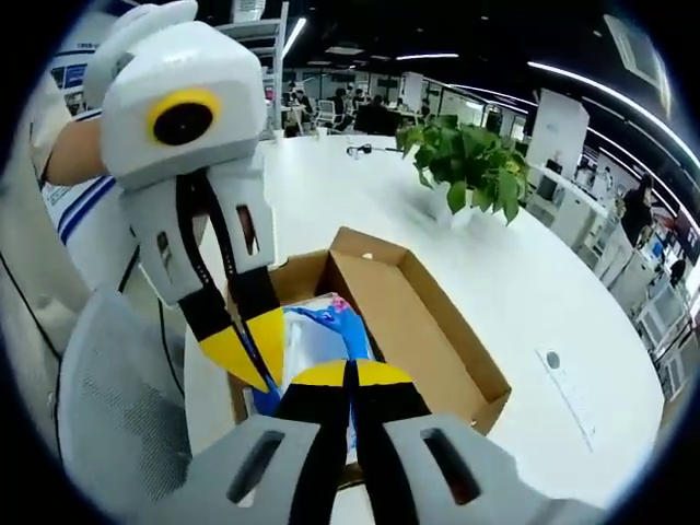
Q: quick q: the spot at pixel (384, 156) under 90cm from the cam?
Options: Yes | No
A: No
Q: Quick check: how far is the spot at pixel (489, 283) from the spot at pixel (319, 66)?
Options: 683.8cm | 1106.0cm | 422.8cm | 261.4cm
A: 683.8cm
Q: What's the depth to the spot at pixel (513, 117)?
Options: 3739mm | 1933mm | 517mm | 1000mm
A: 3739mm
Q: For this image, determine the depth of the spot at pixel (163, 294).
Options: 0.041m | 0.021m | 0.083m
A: 0.083m
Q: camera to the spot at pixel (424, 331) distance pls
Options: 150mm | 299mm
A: 299mm
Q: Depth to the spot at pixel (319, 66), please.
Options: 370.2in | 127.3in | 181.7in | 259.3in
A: 181.7in
